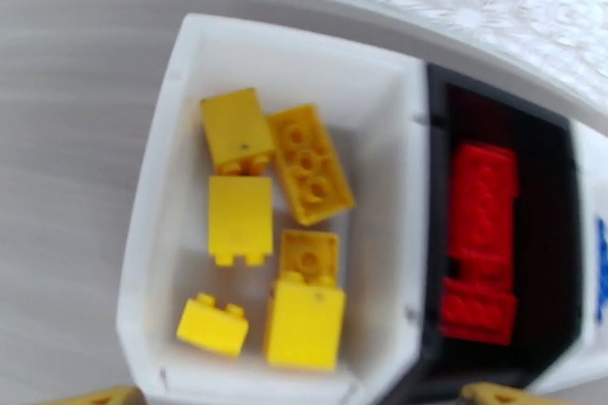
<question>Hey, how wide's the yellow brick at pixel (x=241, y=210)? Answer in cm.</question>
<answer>About 3.1cm.</answer>
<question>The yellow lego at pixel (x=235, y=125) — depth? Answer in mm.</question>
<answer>Around 201mm.</answer>
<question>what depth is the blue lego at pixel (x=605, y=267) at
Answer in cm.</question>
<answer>Roughly 20.0cm.</answer>
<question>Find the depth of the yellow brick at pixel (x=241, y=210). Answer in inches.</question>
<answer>About 7.6in from the camera.</answer>
